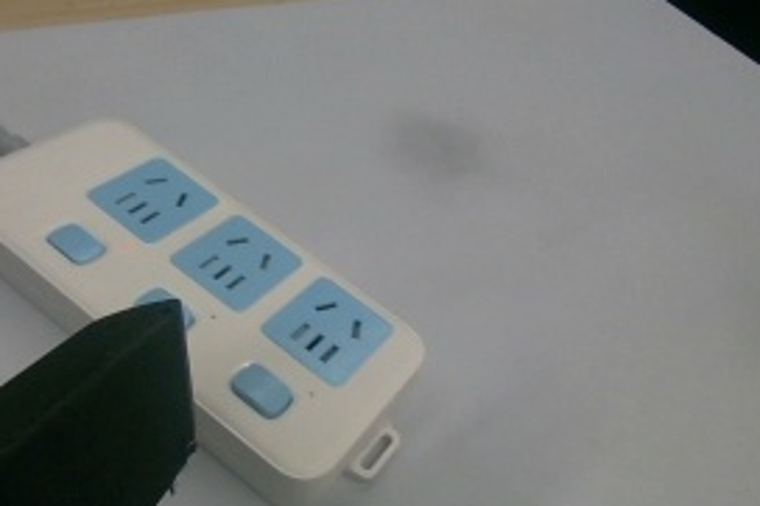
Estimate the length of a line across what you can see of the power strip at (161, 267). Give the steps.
Physical span ≈ 17.4 cm
Edges: (21, 151), (390, 456)
Apparent span = √((390 - 21)² + (456 - 151)²) = 479 px
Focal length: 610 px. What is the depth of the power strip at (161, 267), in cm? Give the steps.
Depth = focal length × physical span / apparent span = 610 × 17.4 / 479 = 22.2 cm
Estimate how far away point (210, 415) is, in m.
0.18
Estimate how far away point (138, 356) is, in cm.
7.2
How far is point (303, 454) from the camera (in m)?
0.18
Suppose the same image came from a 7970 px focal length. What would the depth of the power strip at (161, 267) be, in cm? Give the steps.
Depth = focal length × physical span / apparent span = 7970 × 17.4 / 479 = 289.5 cm
